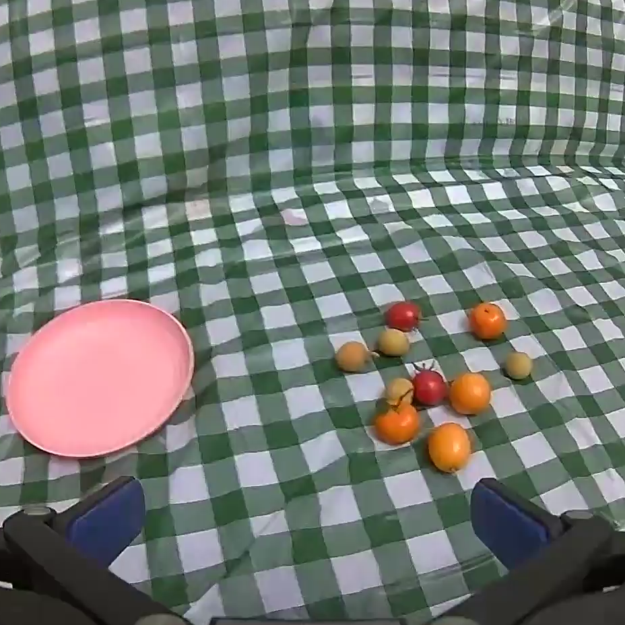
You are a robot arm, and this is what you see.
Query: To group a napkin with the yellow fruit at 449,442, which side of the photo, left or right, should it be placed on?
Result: right
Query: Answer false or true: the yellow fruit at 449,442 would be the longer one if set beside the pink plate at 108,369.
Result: false
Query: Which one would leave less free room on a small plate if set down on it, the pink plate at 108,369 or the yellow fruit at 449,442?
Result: the pink plate
